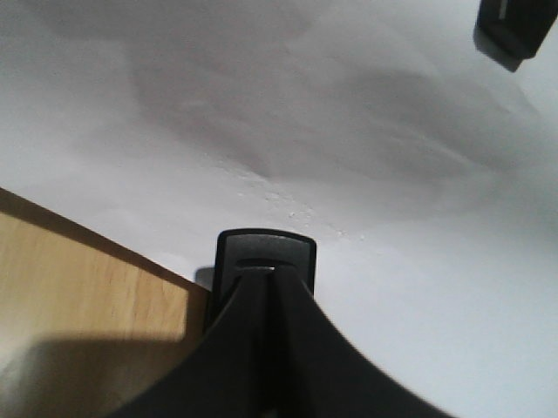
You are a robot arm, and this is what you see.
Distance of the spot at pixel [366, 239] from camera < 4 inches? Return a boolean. False
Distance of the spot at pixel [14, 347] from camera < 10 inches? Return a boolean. True
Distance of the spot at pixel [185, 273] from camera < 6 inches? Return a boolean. False
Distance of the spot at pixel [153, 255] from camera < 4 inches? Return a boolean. False
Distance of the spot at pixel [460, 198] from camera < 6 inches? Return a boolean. False
